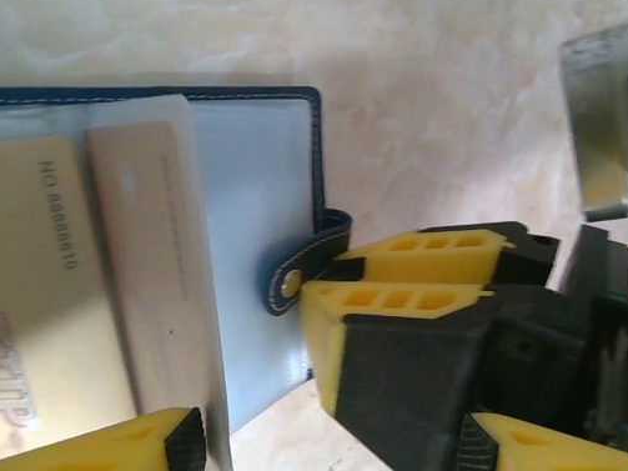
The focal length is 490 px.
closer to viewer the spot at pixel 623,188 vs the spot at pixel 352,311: The spot at pixel 623,188.
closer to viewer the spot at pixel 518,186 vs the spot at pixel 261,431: The spot at pixel 261,431.
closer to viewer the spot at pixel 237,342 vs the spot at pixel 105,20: The spot at pixel 105,20.
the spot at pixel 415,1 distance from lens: 0.201 m.
